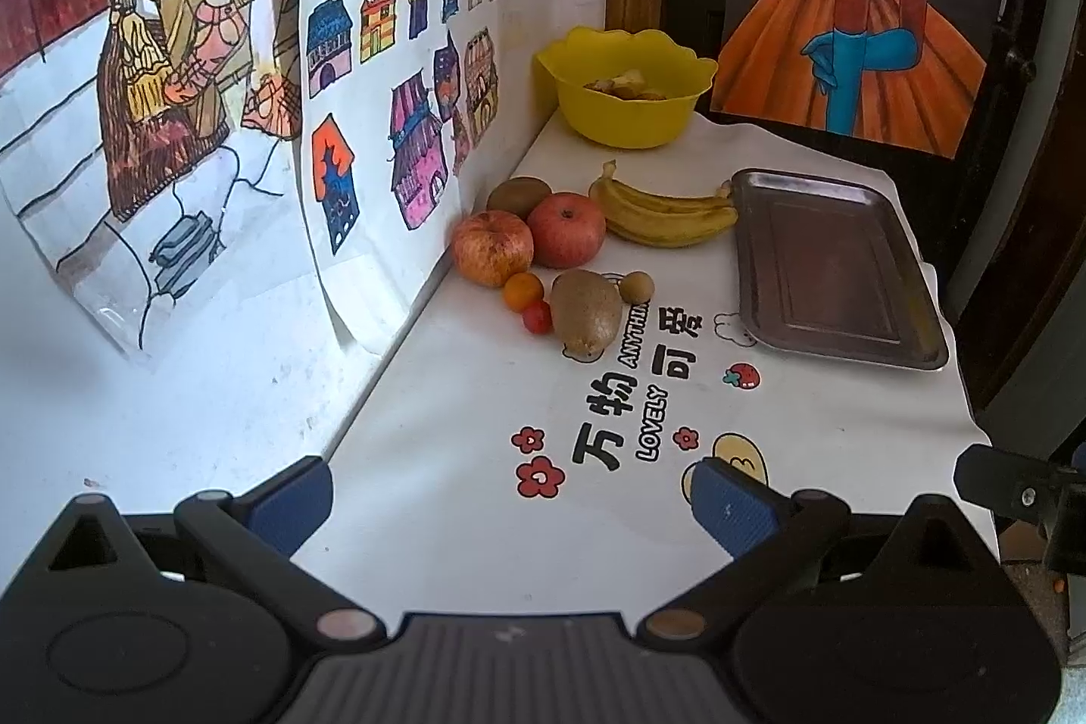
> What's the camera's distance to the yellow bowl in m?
0.695
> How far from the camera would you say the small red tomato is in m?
0.441
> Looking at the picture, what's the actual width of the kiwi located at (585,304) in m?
0.052
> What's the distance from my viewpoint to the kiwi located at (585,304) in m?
0.413
